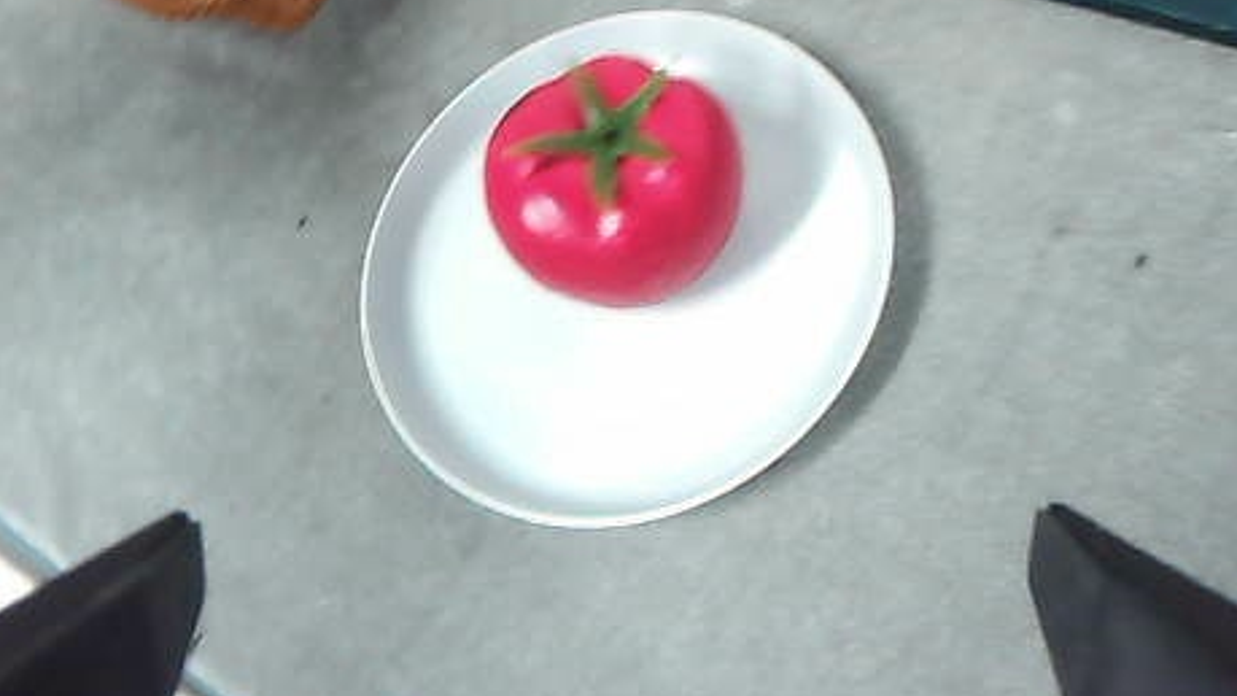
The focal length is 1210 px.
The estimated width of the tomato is seventy-seven millimetres.
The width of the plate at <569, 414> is one hundred eighty-six millimetres.
